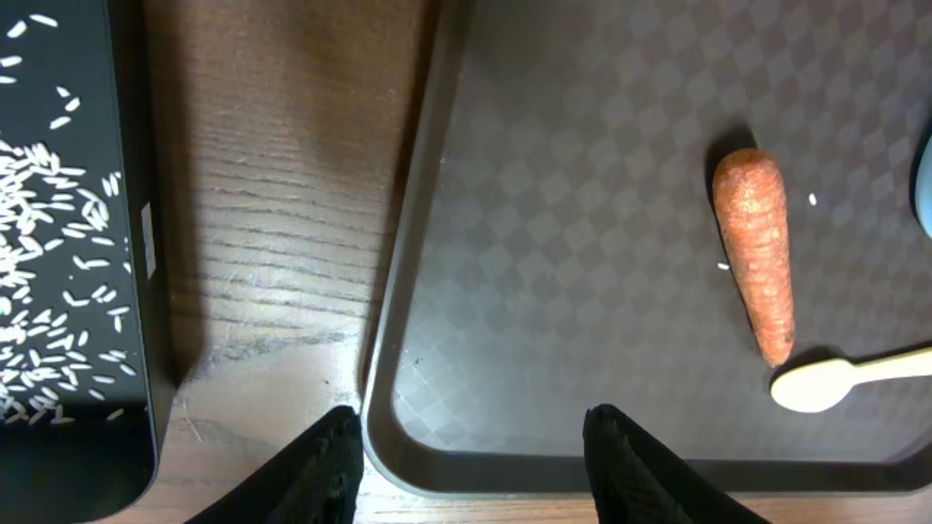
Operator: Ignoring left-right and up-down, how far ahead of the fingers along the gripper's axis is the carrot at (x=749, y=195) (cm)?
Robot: approximately 11.3 cm
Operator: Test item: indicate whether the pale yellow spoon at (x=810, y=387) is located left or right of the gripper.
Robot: right
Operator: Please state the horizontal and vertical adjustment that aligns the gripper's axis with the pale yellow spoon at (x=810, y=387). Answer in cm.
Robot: 19.4 cm right, then 10.9 cm down
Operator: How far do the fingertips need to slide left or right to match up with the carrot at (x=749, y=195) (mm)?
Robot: 114 mm right
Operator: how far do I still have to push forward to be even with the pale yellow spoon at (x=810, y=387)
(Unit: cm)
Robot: approximately 13.8 cm
